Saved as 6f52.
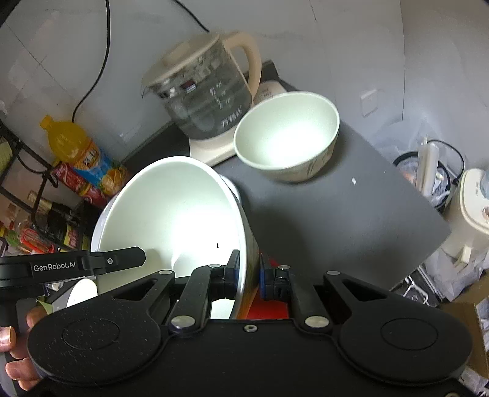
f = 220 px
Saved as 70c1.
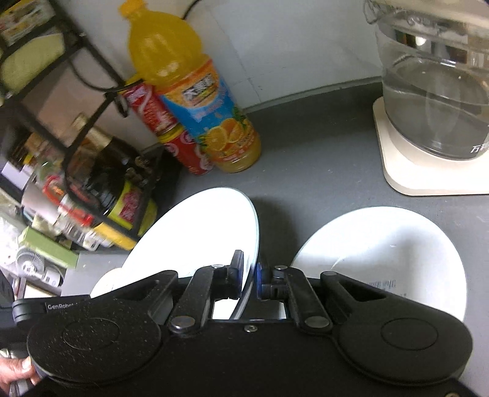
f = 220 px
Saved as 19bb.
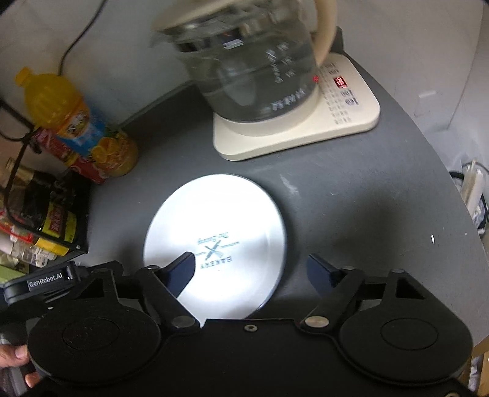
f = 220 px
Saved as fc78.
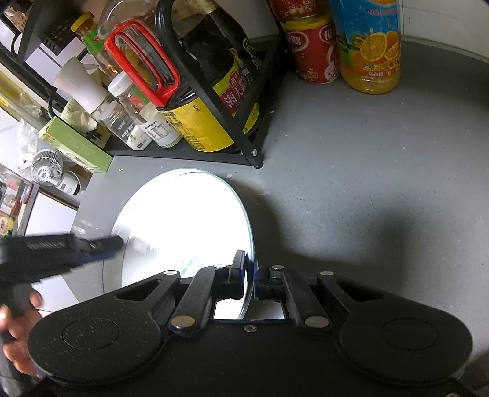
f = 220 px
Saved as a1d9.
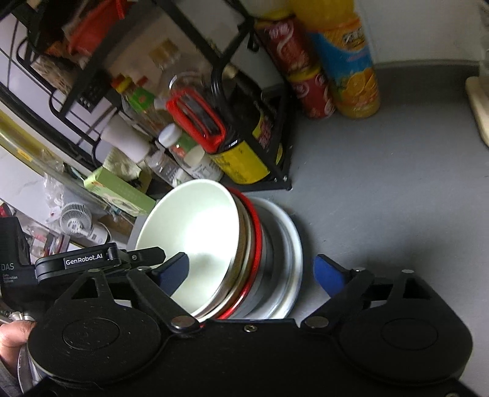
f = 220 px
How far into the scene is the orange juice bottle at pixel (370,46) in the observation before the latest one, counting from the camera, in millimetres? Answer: Estimated at 170 mm.
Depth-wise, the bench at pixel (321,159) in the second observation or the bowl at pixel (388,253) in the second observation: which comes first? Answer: I'd say the bowl.
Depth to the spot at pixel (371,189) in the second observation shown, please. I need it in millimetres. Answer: It's about 241 mm away.
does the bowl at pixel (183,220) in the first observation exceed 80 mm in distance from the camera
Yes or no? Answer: yes
